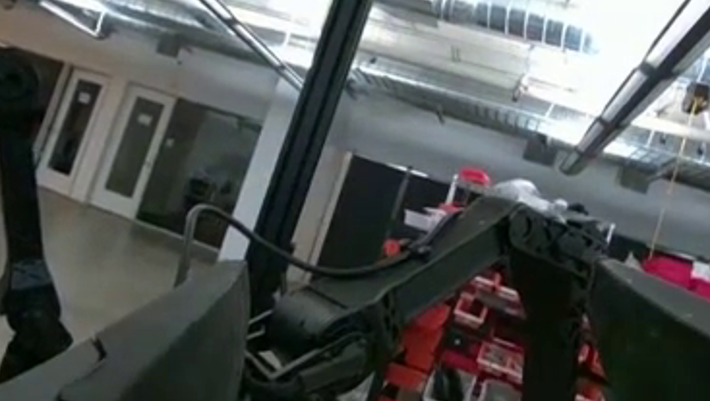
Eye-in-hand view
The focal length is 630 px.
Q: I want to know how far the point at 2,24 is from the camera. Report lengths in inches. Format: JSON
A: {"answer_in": 211.1}
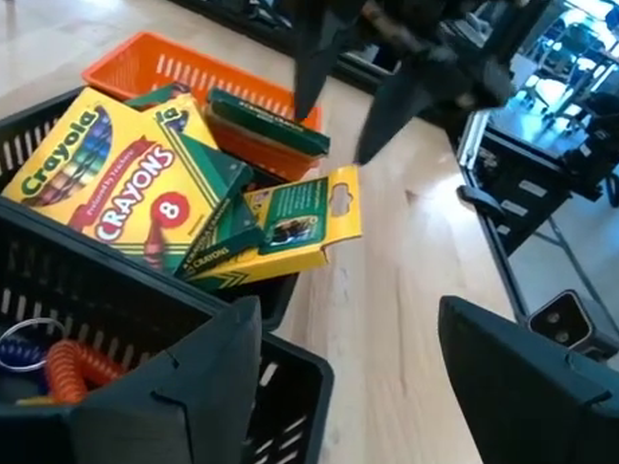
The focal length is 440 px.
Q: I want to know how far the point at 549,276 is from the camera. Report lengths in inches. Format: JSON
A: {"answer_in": 92.2}
